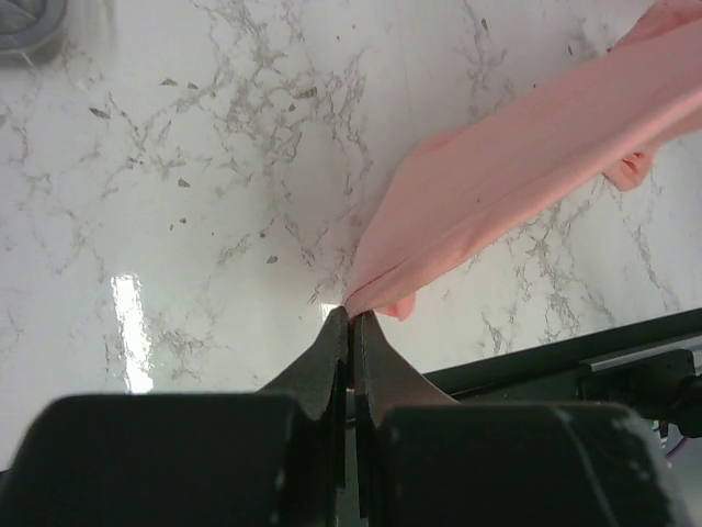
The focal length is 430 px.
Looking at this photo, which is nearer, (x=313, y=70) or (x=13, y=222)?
(x=13, y=222)

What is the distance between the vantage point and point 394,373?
0.089m

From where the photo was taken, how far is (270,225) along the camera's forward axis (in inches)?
16.08

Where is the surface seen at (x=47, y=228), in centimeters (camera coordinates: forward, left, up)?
(34.9, 25.4, 3.0)

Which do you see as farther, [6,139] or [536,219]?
[536,219]

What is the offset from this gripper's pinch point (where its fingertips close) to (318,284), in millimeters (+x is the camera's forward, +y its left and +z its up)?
(273, 36, 0)

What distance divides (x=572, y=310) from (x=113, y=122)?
53.2 centimetres

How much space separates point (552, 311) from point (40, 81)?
1.848ft

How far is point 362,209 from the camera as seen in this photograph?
440 millimetres

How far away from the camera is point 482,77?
1.618 feet

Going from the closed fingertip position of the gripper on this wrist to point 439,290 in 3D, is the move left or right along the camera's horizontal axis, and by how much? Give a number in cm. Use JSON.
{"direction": "right", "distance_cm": 9.1}

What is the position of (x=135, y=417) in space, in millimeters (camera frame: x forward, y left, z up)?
(33, 17, -12)

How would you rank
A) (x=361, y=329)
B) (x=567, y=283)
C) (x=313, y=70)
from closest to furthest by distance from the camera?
(x=361, y=329) → (x=313, y=70) → (x=567, y=283)

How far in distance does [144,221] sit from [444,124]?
32.3cm

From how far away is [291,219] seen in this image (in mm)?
416

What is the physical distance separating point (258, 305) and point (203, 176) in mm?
129

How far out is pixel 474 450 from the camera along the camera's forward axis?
31 mm

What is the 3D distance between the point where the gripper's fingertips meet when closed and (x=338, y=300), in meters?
0.280

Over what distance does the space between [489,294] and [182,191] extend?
1.112 ft

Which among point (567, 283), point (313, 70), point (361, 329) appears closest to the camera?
point (361, 329)

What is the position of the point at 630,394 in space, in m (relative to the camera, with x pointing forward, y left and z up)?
(0.532, -0.342, -0.162)

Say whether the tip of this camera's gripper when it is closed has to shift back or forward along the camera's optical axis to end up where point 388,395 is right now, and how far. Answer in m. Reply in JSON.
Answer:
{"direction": "back", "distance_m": 0.072}

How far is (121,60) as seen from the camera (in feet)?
1.216

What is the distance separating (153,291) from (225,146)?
146 mm

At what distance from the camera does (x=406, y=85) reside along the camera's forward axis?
461 mm

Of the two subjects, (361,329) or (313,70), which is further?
(313,70)

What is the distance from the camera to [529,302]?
0.505m
